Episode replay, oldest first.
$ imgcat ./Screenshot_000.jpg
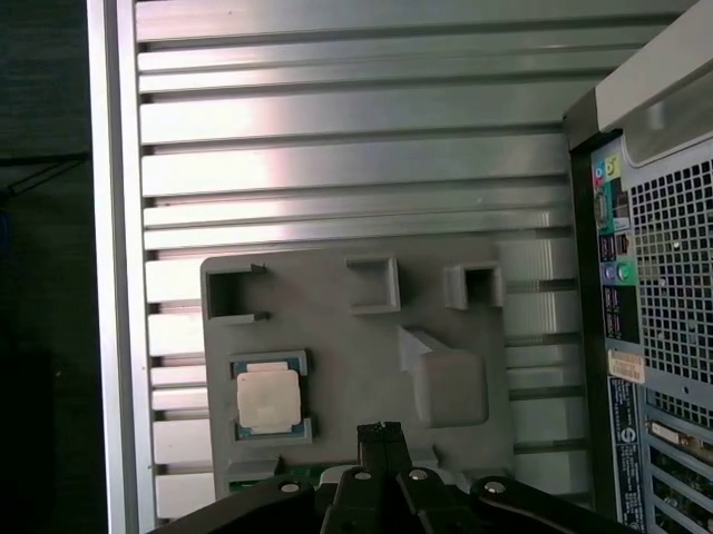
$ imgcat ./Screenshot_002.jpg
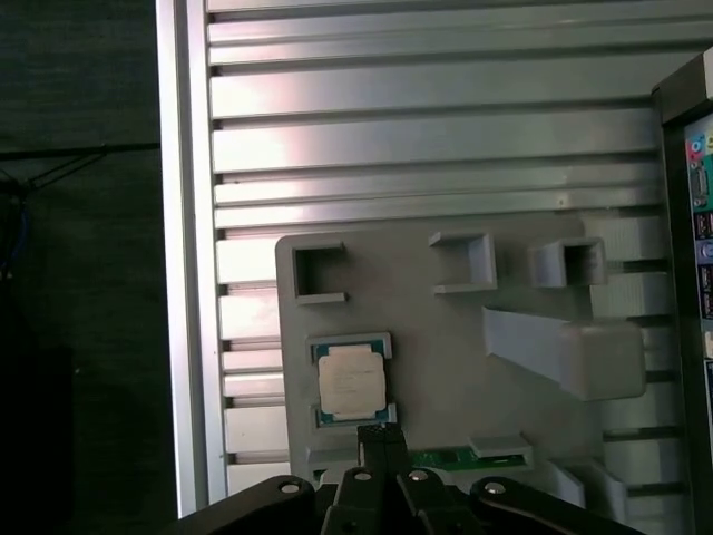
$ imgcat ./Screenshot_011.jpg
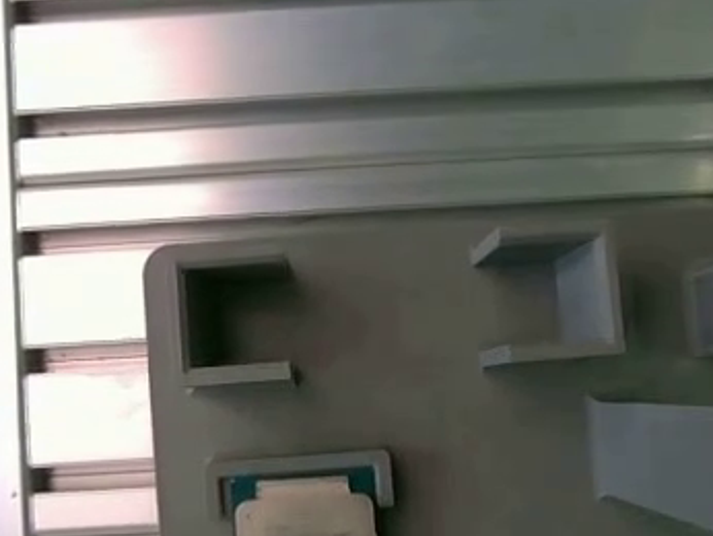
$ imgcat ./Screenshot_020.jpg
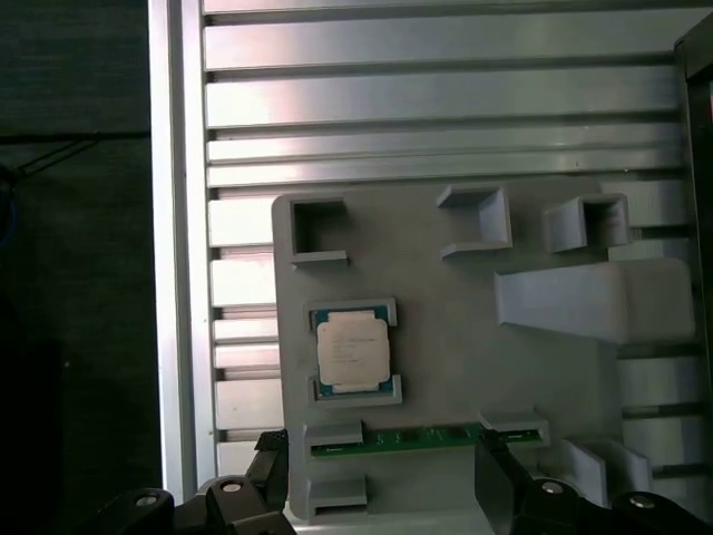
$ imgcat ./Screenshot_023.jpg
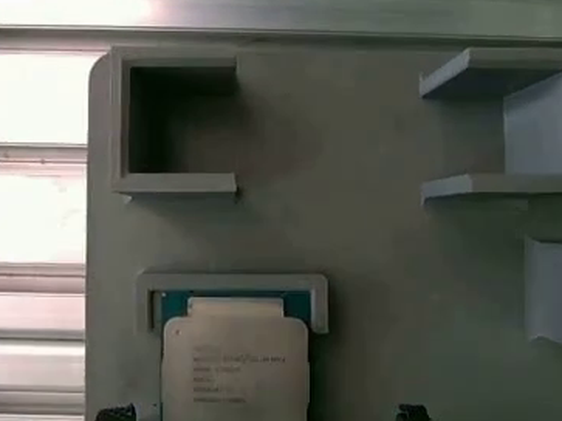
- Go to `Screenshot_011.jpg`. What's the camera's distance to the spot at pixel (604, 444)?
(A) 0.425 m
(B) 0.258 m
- B
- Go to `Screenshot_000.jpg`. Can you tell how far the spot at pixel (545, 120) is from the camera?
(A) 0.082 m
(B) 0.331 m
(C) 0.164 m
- B
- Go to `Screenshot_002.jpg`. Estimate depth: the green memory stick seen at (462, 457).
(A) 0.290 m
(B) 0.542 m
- A
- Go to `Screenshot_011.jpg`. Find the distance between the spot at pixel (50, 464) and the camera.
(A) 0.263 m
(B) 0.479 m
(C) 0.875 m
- A
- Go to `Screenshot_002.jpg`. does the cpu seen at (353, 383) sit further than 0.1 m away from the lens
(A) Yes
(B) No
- A
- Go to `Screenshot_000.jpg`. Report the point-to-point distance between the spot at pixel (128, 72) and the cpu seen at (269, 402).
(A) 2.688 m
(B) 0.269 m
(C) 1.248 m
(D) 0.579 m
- B
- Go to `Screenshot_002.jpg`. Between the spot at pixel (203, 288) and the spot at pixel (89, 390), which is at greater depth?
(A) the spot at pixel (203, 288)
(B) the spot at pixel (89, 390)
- B
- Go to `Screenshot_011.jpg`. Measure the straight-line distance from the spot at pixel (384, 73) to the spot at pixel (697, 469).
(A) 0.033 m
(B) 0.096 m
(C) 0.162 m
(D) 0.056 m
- C
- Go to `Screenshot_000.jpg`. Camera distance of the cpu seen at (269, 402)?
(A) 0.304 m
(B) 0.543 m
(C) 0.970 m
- A
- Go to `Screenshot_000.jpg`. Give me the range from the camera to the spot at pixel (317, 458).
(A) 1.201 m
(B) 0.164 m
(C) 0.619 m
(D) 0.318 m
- D
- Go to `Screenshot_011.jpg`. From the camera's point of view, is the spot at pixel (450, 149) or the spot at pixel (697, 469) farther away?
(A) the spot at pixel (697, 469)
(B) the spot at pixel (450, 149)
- B
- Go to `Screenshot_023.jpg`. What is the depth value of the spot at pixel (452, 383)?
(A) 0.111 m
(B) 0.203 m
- B
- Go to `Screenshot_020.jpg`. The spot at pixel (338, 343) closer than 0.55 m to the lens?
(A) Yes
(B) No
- A
